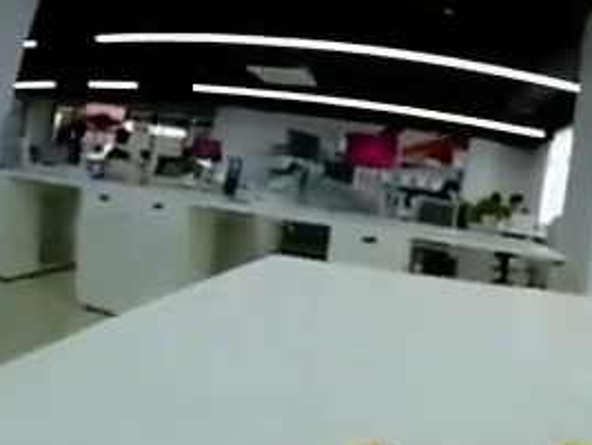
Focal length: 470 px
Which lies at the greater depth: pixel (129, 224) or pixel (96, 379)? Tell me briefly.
Pixel (129, 224), I'd say.
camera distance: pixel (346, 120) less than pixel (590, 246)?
no
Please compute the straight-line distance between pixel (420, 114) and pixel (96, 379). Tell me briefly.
It comes to 14.5 ft.
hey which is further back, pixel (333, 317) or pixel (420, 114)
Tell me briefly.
Pixel (420, 114) is farther.
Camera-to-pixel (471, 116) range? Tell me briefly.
Looks like 13.9 ft.
